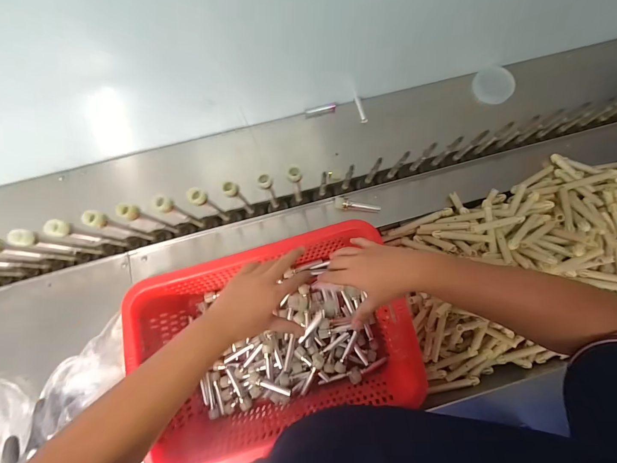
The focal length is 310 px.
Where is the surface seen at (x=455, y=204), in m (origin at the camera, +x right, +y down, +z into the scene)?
(0.312, -0.056, 0.633)

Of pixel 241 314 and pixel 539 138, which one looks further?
pixel 539 138

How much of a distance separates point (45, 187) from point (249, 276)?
1.853 ft

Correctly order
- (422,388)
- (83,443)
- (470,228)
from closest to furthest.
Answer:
(83,443)
(422,388)
(470,228)

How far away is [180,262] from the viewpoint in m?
0.792

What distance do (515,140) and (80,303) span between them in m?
1.078

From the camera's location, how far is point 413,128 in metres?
0.731

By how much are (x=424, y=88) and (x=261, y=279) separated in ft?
1.956

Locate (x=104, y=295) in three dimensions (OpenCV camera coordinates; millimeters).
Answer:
(-513, 162, 821)

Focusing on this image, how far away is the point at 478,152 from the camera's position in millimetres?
649

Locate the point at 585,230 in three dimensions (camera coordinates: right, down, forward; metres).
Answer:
(0.528, -0.001, 0.556)

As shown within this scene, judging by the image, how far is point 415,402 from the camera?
539mm

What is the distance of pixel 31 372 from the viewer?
2.382 feet

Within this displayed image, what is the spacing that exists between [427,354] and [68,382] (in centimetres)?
67.9

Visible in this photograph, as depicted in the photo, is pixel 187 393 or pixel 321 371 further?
pixel 321 371

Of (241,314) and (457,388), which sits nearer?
(241,314)

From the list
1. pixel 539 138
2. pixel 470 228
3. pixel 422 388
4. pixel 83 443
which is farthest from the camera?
pixel 539 138

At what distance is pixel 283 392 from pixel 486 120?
76.9 cm

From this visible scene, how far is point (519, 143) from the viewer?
0.656 metres

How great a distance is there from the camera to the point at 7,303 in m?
0.695

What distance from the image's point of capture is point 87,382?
0.577 m

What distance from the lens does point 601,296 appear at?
1.101ft

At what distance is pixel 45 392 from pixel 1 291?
223mm
